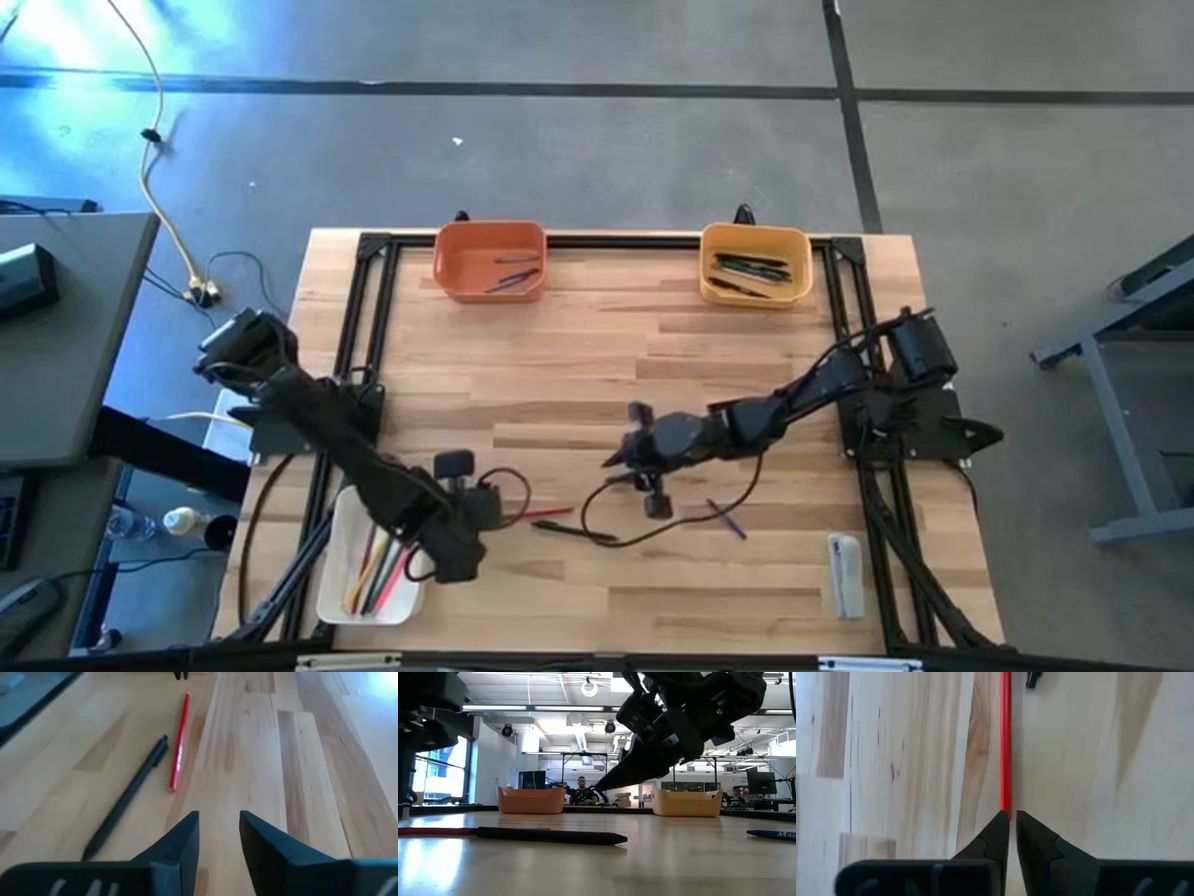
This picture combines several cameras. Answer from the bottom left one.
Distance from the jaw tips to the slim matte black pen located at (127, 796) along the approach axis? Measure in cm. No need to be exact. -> 7 cm
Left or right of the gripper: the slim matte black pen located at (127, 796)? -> left
